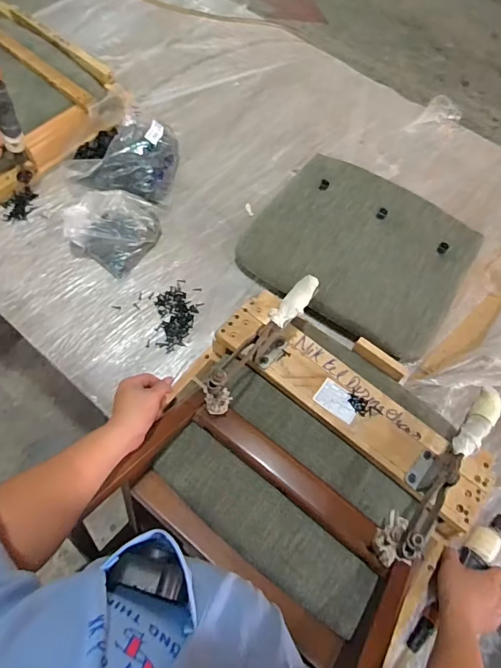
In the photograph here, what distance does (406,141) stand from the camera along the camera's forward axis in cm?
110.9

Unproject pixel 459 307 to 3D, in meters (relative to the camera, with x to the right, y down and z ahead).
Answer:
(0.435, -0.054, 0.886)

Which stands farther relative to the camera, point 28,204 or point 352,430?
point 28,204

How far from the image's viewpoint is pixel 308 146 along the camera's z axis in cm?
109.3

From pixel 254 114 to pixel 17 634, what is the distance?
118.8 centimetres

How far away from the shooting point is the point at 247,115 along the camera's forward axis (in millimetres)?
1130

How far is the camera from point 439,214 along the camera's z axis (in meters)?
0.933

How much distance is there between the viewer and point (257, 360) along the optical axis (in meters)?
0.718

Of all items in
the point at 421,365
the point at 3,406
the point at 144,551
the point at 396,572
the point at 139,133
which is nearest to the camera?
the point at 144,551

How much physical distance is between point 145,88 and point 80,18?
0.414m

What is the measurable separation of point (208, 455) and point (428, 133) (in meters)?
1.004

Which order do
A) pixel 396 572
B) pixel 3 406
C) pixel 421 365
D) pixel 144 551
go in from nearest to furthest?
pixel 144 551 → pixel 396 572 → pixel 421 365 → pixel 3 406

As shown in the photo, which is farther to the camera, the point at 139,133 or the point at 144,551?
the point at 139,133

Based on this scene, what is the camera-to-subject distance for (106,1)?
51.02 inches

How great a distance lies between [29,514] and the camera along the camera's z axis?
423mm

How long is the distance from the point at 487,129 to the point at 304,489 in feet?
7.648

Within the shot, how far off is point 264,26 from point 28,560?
1.509 meters

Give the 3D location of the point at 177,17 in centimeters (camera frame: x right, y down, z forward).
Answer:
(-23.6, -103.0, 138.1)

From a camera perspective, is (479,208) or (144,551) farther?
(479,208)

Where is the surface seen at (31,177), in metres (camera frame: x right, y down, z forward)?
(-0.500, -0.358, 0.972)

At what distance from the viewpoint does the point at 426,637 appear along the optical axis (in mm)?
631

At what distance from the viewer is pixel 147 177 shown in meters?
0.965

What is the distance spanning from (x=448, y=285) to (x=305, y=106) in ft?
2.147
